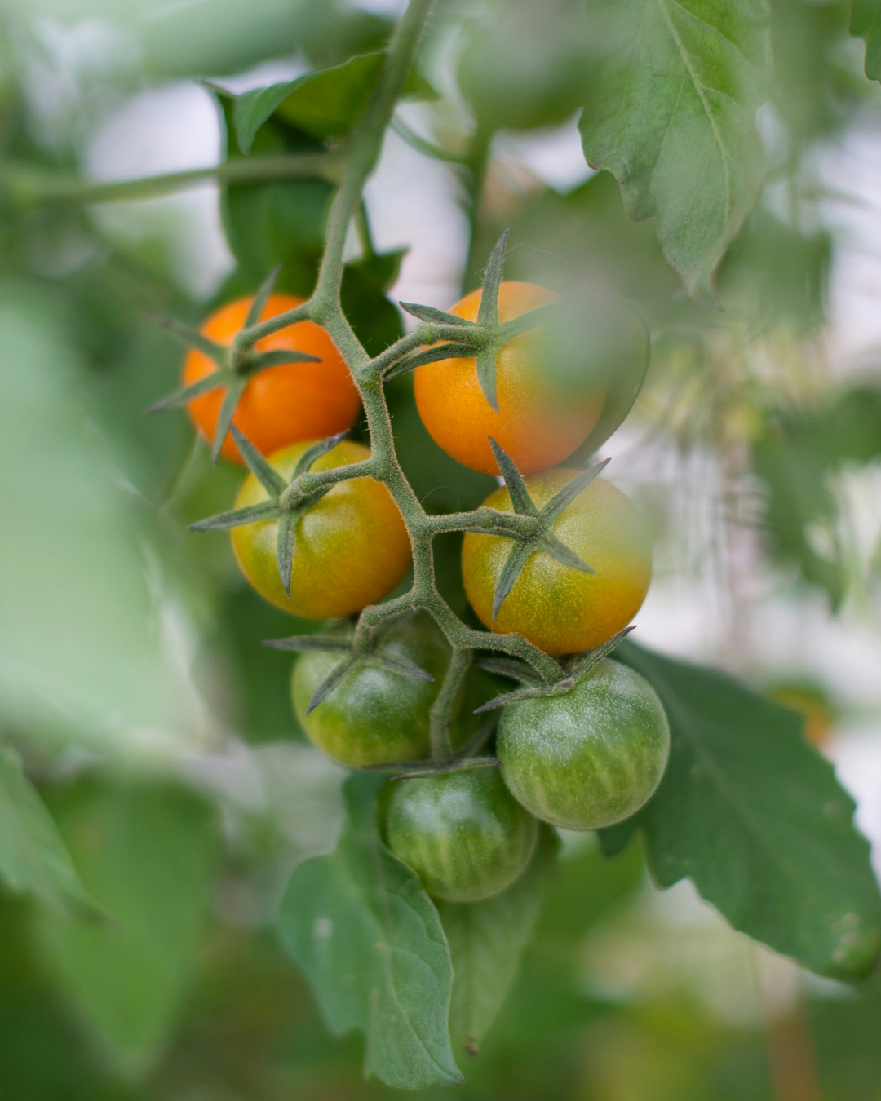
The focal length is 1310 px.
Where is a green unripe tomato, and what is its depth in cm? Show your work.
Pixel: (587, 748)
Endpoints: (510, 787), (662, 710)
Apparent size = sqrt((662 - 510)^2 + (787 - 710)^2) = 170 px
Physical size ≈ 2.6 cm
Distance = focal length * physical size / apparent size = 1310 * 2.6 / 170 = 20.0 cm
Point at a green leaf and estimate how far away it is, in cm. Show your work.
Pixel: (374, 949)
Endpoints: (347, 782), (420, 1088)
Apparent size = sqrt((420 - 347)^2 + (1088 - 782)^2) = 315 px
Physical size ≈ 5.3 cm
Distance = focal length * physical size / apparent size = 1310 * 5.3 / 315 = 22.0 cm
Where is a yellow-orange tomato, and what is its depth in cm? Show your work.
Pixel: (518, 396)
Endpoints: (452, 311), (546, 467)
Apparent size = sqrt((546 - 452)^2 + (467 - 311)^2) = 182 px
Physical size ≈ 2.8 cm
Distance = focal length * physical size / apparent size = 1310 * 2.8 / 182 = 20.2 cm
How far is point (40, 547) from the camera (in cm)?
14.3
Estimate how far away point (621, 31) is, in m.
0.202
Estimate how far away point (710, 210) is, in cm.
19.5
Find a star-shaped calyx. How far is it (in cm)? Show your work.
Pixel: (227, 365)
Endpoints: (159, 412), (280, 267)
Apparent size = sqrt((280 - 159)^2 + (412 - 267)^2) = 189 px
Physical size ≈ 3.2 cm
Distance = focal length * physical size / apparent size = 1310 * 3.2 / 189 = 22.2 cm
